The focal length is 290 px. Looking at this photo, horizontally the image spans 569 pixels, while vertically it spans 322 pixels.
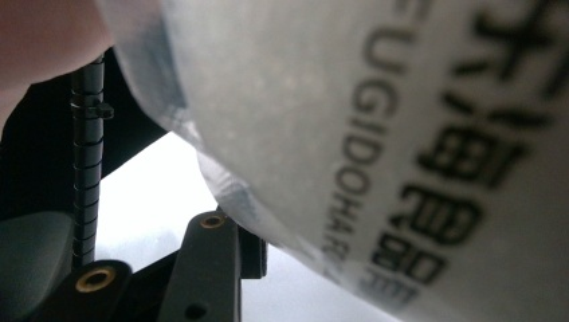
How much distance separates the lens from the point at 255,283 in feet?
0.71

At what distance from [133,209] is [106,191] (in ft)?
0.21

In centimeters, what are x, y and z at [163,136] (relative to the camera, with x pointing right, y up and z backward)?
(-16.2, 3.3, -38.9)

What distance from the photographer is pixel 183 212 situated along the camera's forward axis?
0.934 ft

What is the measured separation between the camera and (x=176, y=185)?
314 millimetres

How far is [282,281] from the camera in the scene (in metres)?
0.21

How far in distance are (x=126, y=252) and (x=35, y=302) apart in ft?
0.38

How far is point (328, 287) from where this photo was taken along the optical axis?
0.655ft

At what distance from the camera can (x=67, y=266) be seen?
7.42 inches

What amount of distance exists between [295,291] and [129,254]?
168mm

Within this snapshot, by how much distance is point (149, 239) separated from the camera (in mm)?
276

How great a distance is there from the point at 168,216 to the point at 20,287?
0.13 metres

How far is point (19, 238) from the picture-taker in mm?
191

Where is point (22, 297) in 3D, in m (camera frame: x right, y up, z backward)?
(-0.146, -0.076, -0.162)

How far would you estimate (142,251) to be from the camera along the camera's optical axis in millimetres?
269

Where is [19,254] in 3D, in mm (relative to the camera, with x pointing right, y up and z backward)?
(-165, -59, -181)
